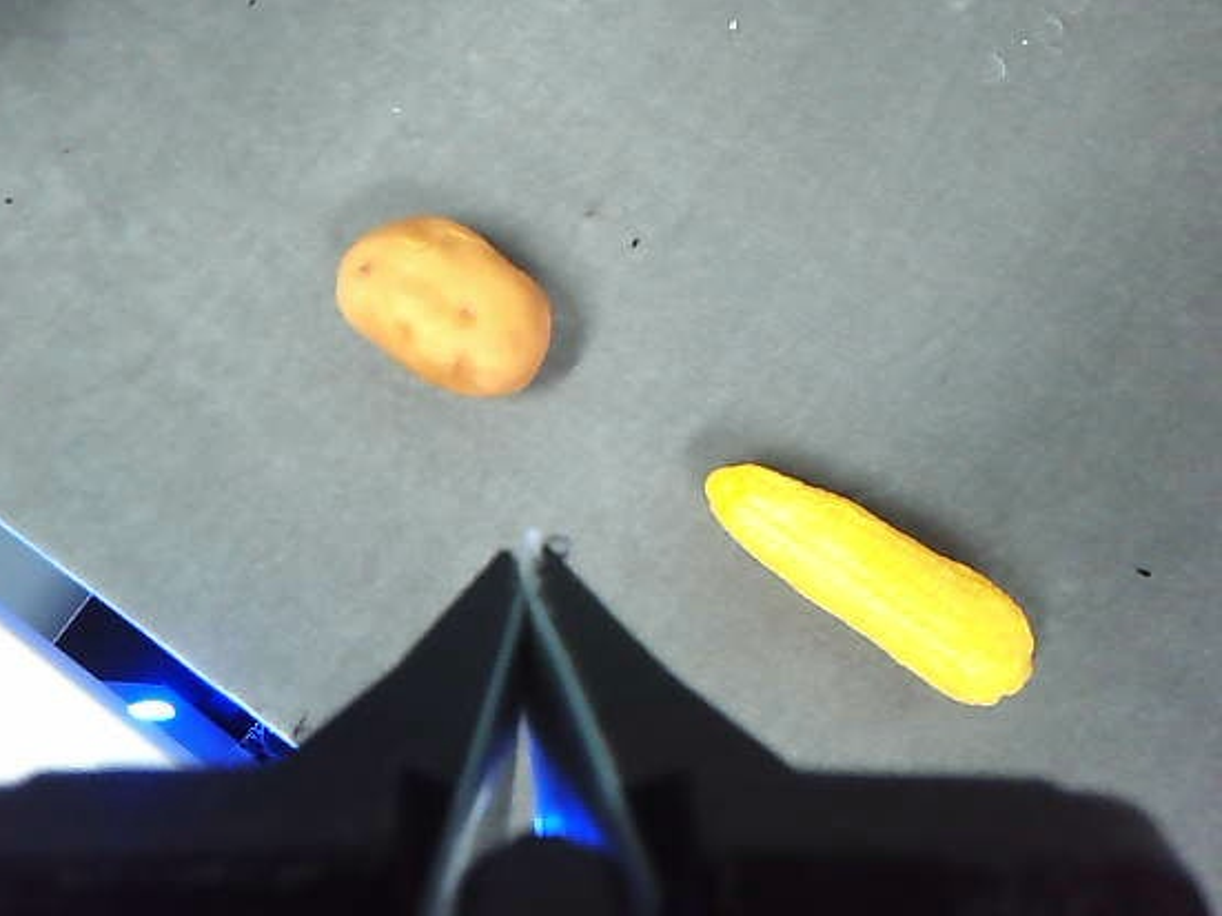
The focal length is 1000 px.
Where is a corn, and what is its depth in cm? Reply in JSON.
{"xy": [870, 586], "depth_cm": 37.1}
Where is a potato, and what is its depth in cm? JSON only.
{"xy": [446, 309], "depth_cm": 38.3}
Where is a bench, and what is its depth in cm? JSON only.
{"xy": [801, 118], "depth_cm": 45.3}
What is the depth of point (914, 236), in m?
0.440
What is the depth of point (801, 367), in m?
0.430
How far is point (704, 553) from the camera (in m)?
0.414
